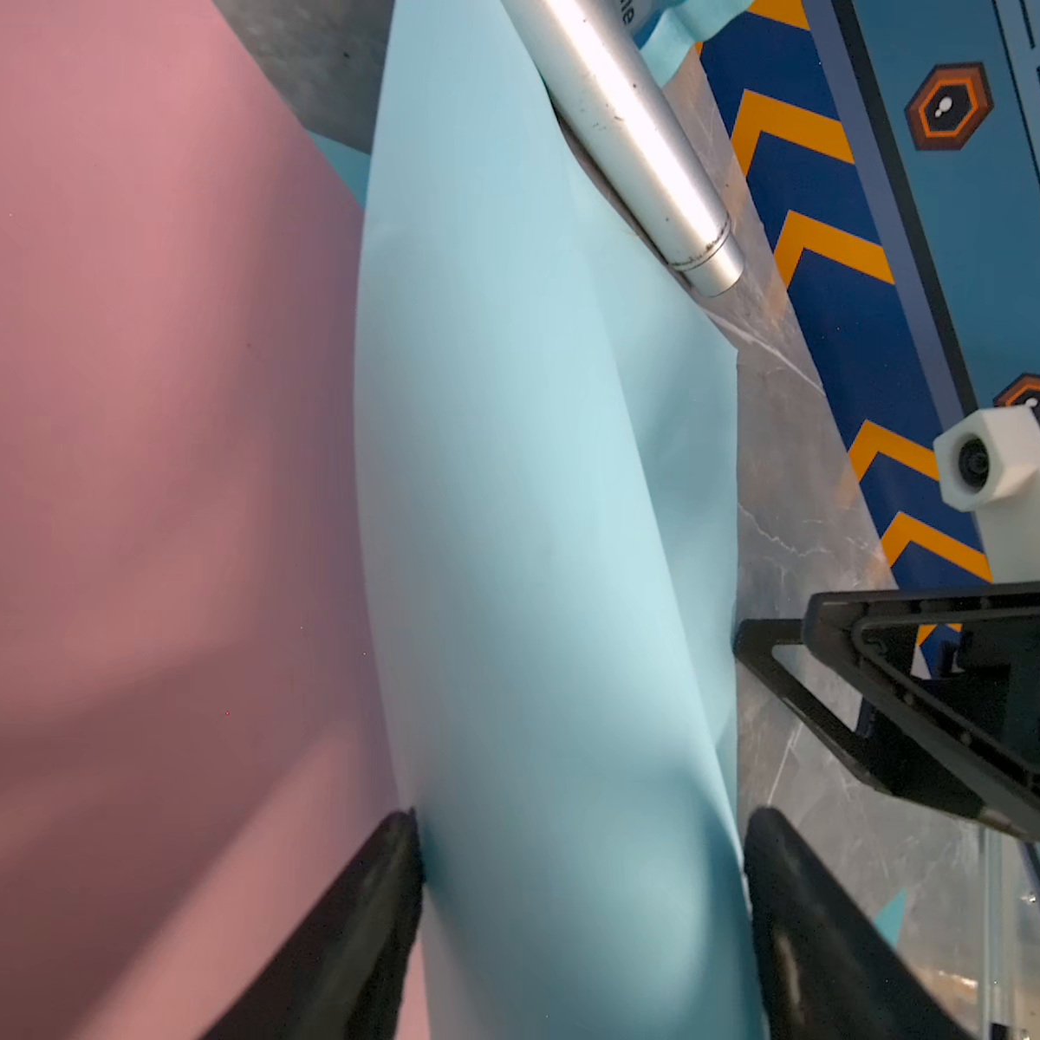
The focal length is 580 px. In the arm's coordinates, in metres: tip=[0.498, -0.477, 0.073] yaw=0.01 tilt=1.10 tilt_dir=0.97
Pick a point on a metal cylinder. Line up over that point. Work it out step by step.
Metal cylinder: pixel (602, 88)
Going straight down, the gripper lands at: (588, 840)
Offset right in the image ≈ 0.032 m
Offset up in the image ≈ 0.214 m
Image right, in the arm's axes = (cos(yaw), sin(yaw)) = (cos(0.01), sin(0.01)) = (1.000, 0.010)
Image up, in the arm's axes = (-sin(yaw), cos(yaw)) = (-0.010, 1.000)
Move = offset right × image right + offset up × image up = 0.032 × (1.000, 0.010) + 0.214 × (-0.010, 1.000) = (0.030, 0.214) m
Goal = tip + move = (0.498, -0.477) + (0.030, 0.214) = (0.528, -0.263) m
Distance to move = √(0.030² + 0.214²) = 0.216 m
Lined up already (within 0.02 m)? 0.216 ≥ 0.02, so no
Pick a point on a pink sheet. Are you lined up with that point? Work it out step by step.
Pink sheet: pixel (82, 770)
Going straight down, the gripper lands at: (588, 840)
Offset right in the image ≈ -0.060 m
Offset up in the image ≈ 0.011 m
Image right, in the arm's axes = (cos(yaw), sin(yaw)) = (cos(0.01), sin(0.01)) = (1.000, 0.010)
Image up, in the arm's axes = (-sin(yaw), cos(yaw)) = (-0.010, 1.000)
Move = offset right × image right + offset up × image up = -0.060 × (1.000, 0.010) + 0.011 × (-0.010, 1.000) = (-0.060, 0.010) m
Goal = tip + move = (0.498, -0.477) + (-0.060, 0.010) = (0.438, -0.467) m
Distance to move = √((-0.060)² + 0.010²) = 0.061 m
Lined up (within 0.02 m)? 0.061 ≥ 0.02, so no
